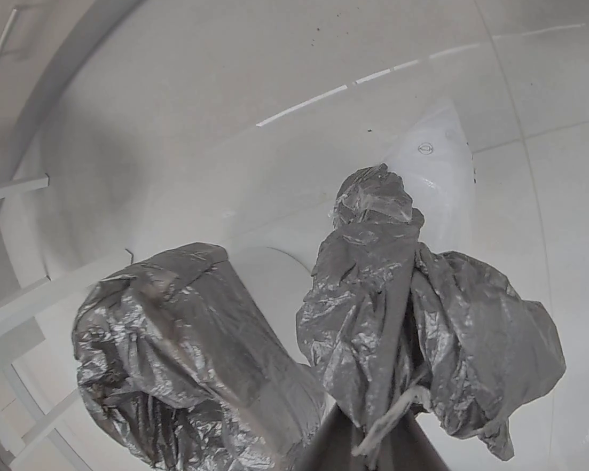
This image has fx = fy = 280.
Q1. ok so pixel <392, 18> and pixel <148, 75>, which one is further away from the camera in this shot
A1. Pixel <148, 75>.

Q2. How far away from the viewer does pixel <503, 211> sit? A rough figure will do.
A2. 0.28 metres.

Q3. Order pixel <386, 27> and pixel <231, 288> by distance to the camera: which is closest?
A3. Pixel <231, 288>.

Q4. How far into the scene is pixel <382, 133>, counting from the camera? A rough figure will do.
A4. 0.32 metres.

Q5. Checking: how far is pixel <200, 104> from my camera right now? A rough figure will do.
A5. 0.40 metres.

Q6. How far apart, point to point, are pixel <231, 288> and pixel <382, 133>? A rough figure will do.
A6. 0.25 metres.

